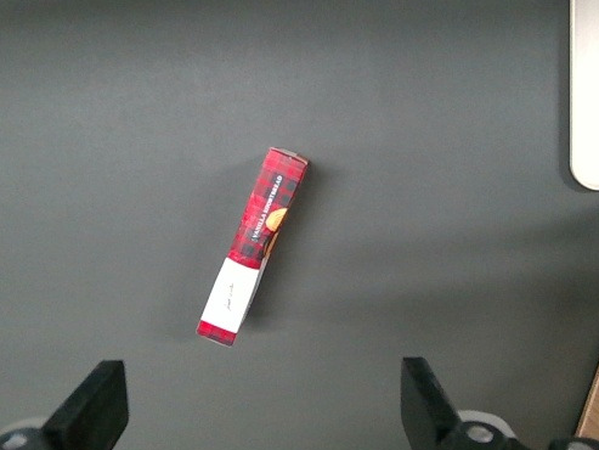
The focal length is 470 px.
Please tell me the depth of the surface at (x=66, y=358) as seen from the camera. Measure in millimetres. 588mm
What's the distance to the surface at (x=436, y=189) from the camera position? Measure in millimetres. 543mm
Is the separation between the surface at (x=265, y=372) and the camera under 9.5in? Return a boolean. False
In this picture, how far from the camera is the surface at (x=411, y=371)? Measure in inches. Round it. 5in
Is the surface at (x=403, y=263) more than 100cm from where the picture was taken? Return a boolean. False
